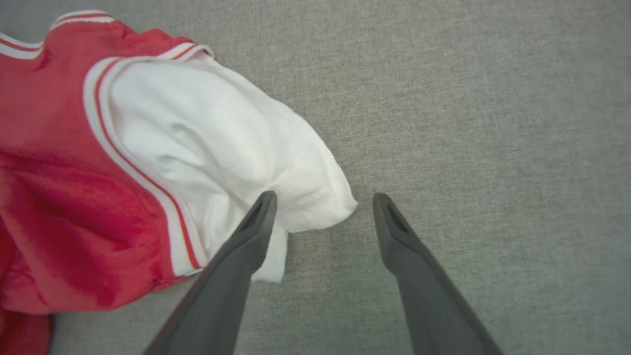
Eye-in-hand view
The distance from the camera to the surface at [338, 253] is 4.6 inches.
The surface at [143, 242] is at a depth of 4.7 inches.
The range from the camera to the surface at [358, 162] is 4.8 inches.
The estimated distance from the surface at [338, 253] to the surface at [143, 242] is 3.9 inches.
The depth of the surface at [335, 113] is 5.0 inches.
